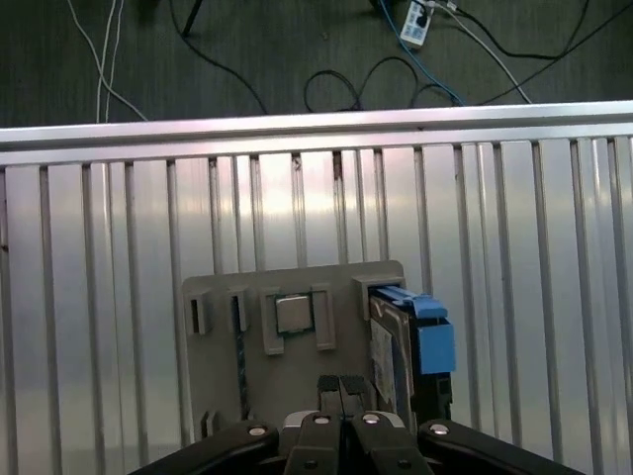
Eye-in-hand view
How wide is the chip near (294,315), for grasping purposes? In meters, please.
0.032 m
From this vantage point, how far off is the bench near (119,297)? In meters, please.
0.370 m
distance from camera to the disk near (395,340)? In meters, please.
0.252 m
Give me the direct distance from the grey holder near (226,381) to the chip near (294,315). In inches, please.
3.5 in
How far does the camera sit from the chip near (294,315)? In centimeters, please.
35.8 cm
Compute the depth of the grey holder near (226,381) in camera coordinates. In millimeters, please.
362 mm
